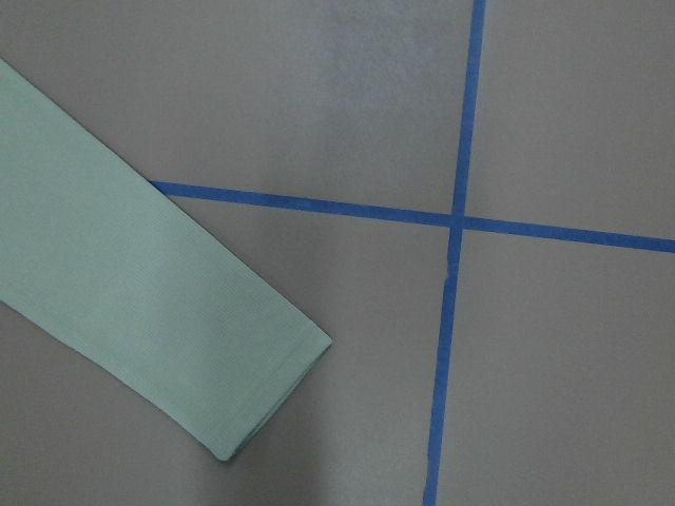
<question>what depth is the surface at 461,434 at</question>
<answer>~368 mm.</answer>
<question>From this vantage point, how far off is the surface at 149,389?</question>
<answer>~375 mm.</answer>
<question>What is the depth value of the surface at 586,273?</question>
<answer>~373 mm.</answer>
<question>Where along the depth axis is the surface at 598,61, counting from the camera?</question>
<answer>~385 mm.</answer>
<question>How much distance separates the camera from the surface at 118,144?</question>
<answer>~391 mm.</answer>
<question>What's the depth of the surface at 440,140 in this frame?</question>
<answer>~384 mm.</answer>
